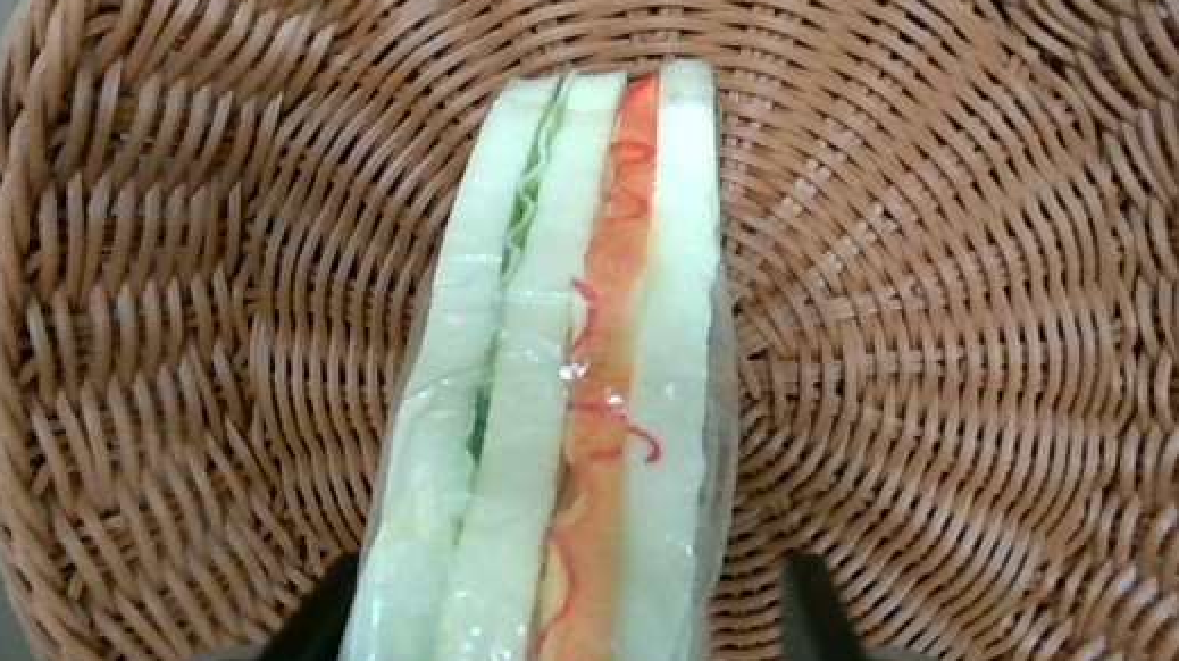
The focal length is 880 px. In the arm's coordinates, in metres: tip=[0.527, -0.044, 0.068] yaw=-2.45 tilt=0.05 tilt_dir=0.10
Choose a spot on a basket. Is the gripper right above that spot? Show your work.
Basket: pixel (1012, 155)
Spot straight below the gripper: (588, 584)
Offset right in the picture ≈ 0.093 m
Offset up in the picture ≈ 0.079 m
Picture right, in the arm's axes = (cos(yaw), sin(yaw)) = (cos(-2.45), sin(-2.45)) = (-0.770, -0.638)
Picture up, in the arm's axes = (-sin(yaw), cos(yaw)) = (0.638, -0.770)
Move = offset right · picture right + offset up · picture up = 0.093 · (-0.770, -0.638) + 0.079 · (0.638, -0.770) = (-0.021, -0.120) m
Goal = tip + move = (0.527, -0.044) + (-0.021, -0.120) = (0.506, -0.164) m
Distance to move = √((-0.021)² + (-0.120)²) = 0.122 m
Lined up (within 0.02 m)? 0.122 ≥ 0.02, so no
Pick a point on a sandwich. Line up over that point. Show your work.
Sandwich: pixel (557, 471)
Spot straight below the gripper: (588, 584)
Offset right in the picture ≈ -0.001 m
Offset up in the picture ≈ 0.032 m
Picture right, in the arm's axes = (cos(yaw), sin(yaw)) = (cos(-2.45), sin(-2.45)) = (-0.770, -0.638)
Picture up, in the arm's axes = (-sin(yaw), cos(yaw)) = (0.638, -0.770)
Move = offset right · picture right + offset up · picture up = -0.001 · (-0.770, -0.638) + 0.032 · (0.638, -0.770) = (0.021, -0.024) m
Goal = tip + move = (0.527, -0.044) + (0.021, -0.024) = (0.548, -0.068) m
Distance to move = √(0.021² + (-0.024)²) = 0.032 m
Already lined up (within 0.02 m)? 0.032 ≥ 0.02, so no
